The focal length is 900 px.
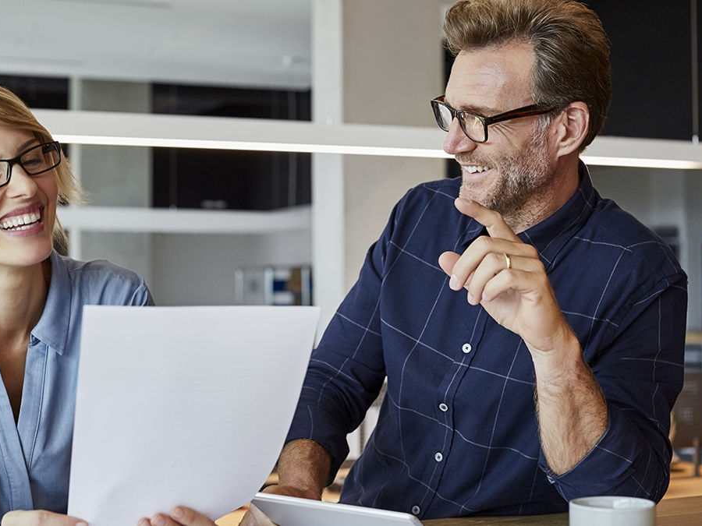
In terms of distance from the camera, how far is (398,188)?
4429 mm

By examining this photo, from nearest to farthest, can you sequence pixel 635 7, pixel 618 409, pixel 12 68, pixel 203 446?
pixel 203 446, pixel 618 409, pixel 635 7, pixel 12 68

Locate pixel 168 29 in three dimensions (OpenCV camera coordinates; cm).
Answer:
(-116, -149, 572)

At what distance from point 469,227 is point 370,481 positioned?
1.51 feet

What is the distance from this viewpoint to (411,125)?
4.41m

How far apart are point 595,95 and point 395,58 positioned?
120 inches

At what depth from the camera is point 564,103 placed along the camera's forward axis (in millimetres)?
1418

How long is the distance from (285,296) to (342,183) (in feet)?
13.1

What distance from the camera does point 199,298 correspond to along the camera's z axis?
9.70 meters

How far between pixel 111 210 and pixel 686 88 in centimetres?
391

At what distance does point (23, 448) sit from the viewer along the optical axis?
129 centimetres

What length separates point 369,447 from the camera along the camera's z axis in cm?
155

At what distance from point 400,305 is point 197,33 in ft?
15.5

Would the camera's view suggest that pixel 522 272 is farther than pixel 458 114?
No

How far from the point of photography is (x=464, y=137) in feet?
4.51

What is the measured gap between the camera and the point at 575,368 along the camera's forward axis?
1.11 meters

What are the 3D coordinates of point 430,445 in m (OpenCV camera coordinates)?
(0.13, 0.29, 1.42)

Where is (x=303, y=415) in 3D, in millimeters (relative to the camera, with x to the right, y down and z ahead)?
(-77, 245, 1444)

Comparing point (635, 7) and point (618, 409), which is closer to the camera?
point (618, 409)

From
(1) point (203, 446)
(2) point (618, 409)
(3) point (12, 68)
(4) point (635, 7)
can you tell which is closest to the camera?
(1) point (203, 446)

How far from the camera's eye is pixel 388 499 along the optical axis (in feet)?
4.81

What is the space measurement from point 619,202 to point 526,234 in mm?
7828
